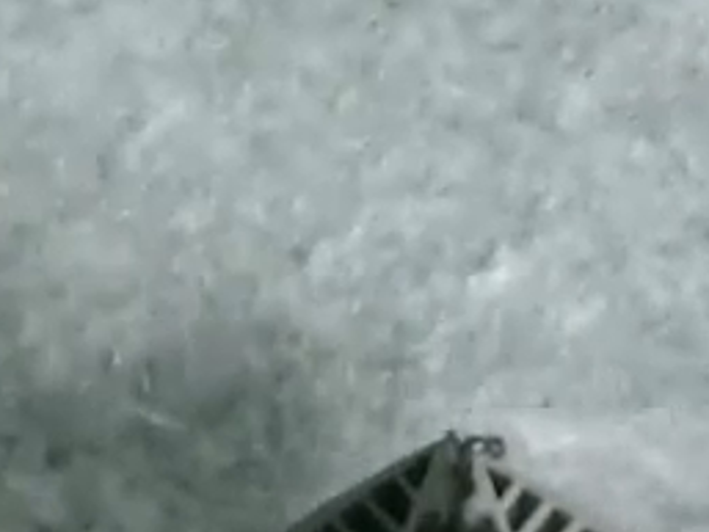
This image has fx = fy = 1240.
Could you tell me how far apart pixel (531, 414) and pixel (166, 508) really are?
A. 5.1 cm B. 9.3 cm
A
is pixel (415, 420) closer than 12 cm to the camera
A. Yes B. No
B
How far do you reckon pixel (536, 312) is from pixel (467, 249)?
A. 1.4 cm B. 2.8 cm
A
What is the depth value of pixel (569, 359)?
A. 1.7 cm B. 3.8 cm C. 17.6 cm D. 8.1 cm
C
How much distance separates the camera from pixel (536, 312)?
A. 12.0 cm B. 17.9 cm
B
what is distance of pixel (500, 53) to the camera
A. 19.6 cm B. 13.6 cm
A
